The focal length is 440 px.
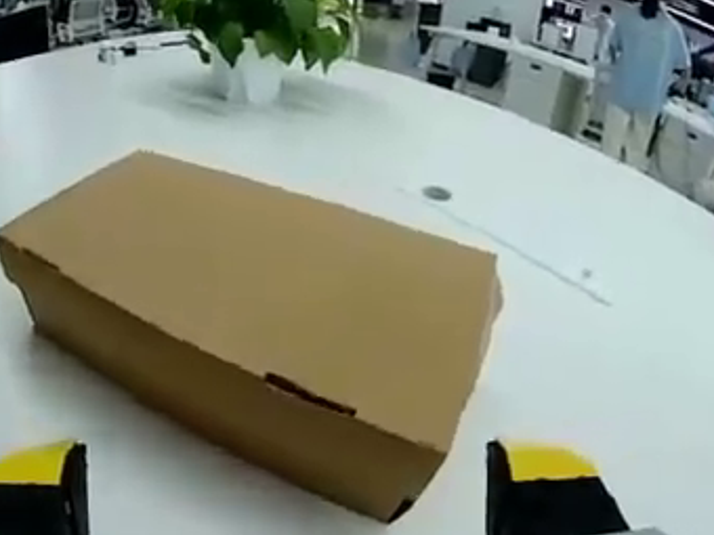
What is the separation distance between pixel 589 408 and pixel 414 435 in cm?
21.5

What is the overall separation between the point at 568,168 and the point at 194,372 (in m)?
0.744

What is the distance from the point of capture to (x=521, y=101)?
2.884 meters

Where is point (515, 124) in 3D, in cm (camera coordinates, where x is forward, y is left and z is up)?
(90.2, -35.9, 30.8)

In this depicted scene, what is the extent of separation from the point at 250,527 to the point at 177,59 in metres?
1.237

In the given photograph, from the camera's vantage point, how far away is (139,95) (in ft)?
2.566

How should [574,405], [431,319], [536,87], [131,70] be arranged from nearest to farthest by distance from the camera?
1. [431,319]
2. [574,405]
3. [131,70]
4. [536,87]

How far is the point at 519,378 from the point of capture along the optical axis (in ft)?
1.041

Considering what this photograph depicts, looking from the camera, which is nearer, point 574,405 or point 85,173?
point 574,405

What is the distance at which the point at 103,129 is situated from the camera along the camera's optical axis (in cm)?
61.6

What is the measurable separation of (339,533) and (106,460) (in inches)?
5.48

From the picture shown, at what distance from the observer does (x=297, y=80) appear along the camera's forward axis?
955mm

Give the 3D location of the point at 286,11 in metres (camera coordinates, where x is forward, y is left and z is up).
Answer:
(0.625, 0.100, 0.414)

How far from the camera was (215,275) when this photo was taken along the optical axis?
0.222 meters

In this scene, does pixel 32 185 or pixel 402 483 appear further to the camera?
pixel 32 185

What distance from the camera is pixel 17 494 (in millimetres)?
63

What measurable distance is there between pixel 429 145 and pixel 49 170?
0.576 m

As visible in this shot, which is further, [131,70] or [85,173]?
[131,70]

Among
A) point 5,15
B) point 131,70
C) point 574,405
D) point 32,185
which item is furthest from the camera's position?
point 5,15

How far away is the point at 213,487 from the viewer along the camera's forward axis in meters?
0.215

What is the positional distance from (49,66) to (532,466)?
1.559 meters

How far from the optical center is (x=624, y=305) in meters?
0.415

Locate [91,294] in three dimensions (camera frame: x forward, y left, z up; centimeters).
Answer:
(20.0, 13.6, -1.5)
